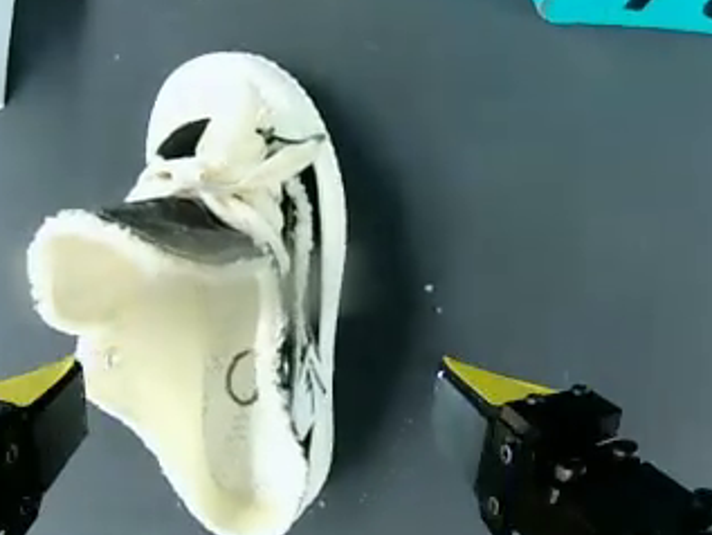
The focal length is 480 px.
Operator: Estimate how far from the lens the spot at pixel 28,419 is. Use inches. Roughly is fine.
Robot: Around 3 in
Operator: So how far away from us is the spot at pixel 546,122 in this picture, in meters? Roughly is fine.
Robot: Around 0.25 m
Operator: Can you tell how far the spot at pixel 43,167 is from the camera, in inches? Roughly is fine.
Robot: Around 11 in
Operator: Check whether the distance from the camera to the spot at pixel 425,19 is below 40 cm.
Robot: Yes
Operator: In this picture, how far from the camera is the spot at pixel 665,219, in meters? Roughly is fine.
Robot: Around 0.24 m
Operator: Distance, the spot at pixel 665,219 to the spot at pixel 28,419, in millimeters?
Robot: Around 309 mm
